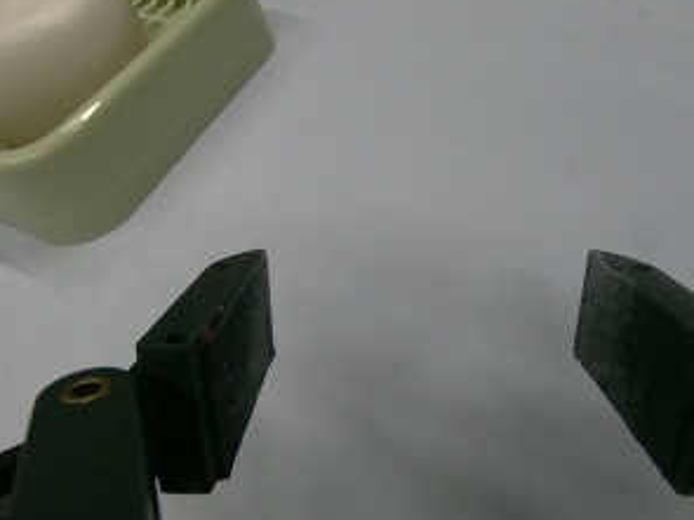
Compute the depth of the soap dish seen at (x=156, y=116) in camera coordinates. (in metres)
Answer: 0.169 m
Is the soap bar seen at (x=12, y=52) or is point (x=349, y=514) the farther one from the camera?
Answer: the soap bar seen at (x=12, y=52)
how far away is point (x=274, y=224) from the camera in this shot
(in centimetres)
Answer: 16.0 cm
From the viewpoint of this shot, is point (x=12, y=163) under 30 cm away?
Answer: yep
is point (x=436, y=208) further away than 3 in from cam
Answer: yep
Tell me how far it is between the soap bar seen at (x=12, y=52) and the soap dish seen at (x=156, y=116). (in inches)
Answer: 1.5 in
